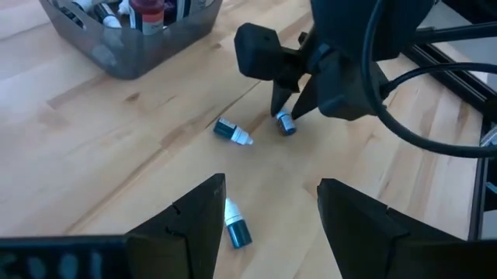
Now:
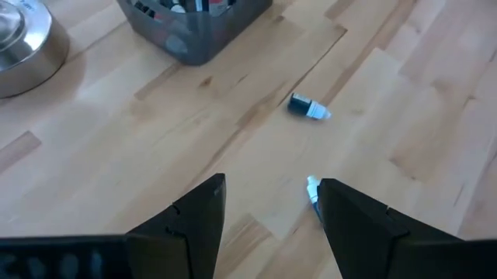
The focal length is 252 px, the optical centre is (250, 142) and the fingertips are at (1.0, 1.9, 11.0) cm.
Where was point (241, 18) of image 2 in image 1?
[178, 41]
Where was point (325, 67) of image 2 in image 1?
[253, 98]
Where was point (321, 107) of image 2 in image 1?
[245, 133]
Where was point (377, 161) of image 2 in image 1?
[291, 187]
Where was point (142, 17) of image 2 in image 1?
[68, 22]
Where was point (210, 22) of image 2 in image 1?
[144, 41]
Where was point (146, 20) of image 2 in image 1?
[72, 26]
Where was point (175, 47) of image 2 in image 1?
[103, 58]
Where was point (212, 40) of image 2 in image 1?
[144, 57]
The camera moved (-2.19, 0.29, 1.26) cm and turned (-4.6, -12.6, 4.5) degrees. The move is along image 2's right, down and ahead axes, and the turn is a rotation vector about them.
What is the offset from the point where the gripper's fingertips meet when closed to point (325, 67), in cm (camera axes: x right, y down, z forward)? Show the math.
Match in image 1: (253, 98)
Lens distortion: small, but the point shifts too little to triangulate reliably
Depth by eye ≈ 31.8 cm
Right of the camera = (x − centre x) × depth ÷ focal length = (325 − 250) × 31.8 ÷ 252 = 9.5 cm
Down from the camera = (y − centre y) × depth ÷ focal length = (67 − 142) × 31.8 ÷ 252 = -9.5 cm
From the fingertips = (right, down, depth) − fingertips = (9.5, -9.5, 31.8) − (1.0, 1.9, 11.0) = (8.5, -11.4, 20.8) cm
Between the fingers? no
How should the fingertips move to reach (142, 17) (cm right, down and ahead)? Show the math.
Match in image 1: (68, 22)
Lens distortion: small, but the point shifts too little to triangulate reliably
Depth by eye ≈ 28.1 cm
Right of the camera ≈ -12.2 cm
Down from the camera ≈ -14.1 cm
From the fingertips = (right, down, depth) − fingertips = (-12.2, -14.1, 28.1) − (1.0, 1.9, 11.0) = (-13.2, -16.0, 17.1) cm
Between the fingers? no
